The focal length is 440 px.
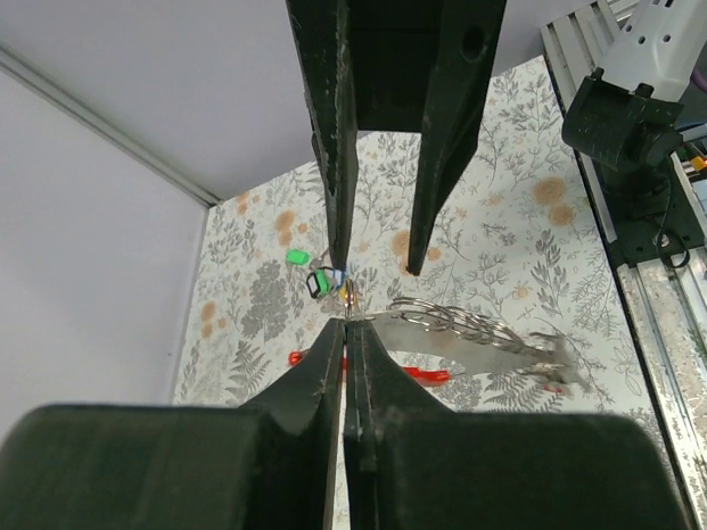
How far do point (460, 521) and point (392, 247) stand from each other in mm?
622

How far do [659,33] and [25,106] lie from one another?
0.873 metres

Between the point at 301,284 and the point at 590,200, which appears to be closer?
the point at 590,200

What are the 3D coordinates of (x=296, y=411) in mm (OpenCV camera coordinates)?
(-9, 24, 72)

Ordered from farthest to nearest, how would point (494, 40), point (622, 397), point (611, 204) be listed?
point (611, 204) → point (622, 397) → point (494, 40)

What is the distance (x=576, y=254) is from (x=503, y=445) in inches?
20.65

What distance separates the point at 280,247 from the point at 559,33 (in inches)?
21.63

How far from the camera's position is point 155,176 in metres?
0.916

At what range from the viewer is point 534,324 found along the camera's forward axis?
1.602ft

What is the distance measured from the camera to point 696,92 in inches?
19.18

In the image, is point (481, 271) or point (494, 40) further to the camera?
point (481, 271)

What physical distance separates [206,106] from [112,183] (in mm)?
231

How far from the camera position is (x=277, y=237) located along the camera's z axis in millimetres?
805

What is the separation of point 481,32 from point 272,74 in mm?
671

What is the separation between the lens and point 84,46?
2.295ft

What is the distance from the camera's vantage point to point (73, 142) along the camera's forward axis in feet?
2.559

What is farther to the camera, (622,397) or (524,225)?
(524,225)

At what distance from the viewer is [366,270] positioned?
2.152 feet

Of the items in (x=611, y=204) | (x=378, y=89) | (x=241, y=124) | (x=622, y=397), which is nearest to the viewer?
(x=378, y=89)

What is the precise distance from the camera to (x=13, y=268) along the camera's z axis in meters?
0.644

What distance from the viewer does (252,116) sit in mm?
819

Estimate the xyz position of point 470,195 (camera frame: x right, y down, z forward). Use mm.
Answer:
(161, -96, 610)

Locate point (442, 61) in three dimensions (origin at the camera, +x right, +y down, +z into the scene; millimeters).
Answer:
(29, -67, 146)
